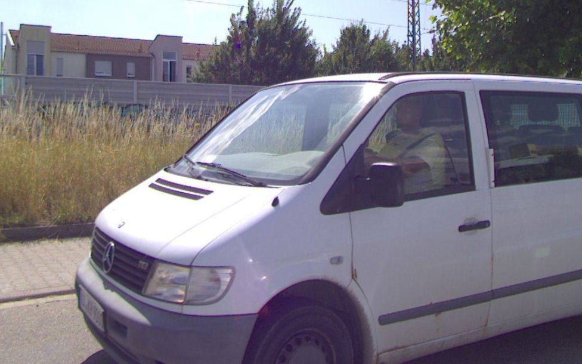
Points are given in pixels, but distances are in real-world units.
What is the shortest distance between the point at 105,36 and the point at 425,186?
170 feet

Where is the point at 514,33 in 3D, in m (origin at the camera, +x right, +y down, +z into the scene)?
(4.55, -2.93, 12.12)

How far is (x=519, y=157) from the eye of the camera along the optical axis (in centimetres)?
424

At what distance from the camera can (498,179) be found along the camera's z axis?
422 cm

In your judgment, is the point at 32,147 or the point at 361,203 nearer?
the point at 361,203

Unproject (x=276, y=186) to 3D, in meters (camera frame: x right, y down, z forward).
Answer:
(-0.09, 0.02, 3.73)

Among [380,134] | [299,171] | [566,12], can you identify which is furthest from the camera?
[566,12]

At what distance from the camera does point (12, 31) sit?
148 ft

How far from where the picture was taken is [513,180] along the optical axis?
12.9 feet

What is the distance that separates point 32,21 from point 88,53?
4824 mm

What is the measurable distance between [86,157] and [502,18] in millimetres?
8392

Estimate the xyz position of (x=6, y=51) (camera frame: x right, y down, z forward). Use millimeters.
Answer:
(-22126, -9668, 43474)

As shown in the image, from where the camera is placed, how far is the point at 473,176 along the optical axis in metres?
3.34

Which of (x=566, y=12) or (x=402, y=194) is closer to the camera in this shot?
(x=402, y=194)

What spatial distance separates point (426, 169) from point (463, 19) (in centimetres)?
978

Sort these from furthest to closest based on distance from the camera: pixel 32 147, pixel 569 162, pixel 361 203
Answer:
pixel 32 147
pixel 569 162
pixel 361 203

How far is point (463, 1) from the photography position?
1393 cm

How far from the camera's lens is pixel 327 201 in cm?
332

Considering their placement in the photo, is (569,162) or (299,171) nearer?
(299,171)

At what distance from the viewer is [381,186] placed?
3311 mm

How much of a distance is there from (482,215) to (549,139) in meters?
0.84

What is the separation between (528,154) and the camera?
164 inches

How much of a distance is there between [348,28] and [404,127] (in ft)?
116
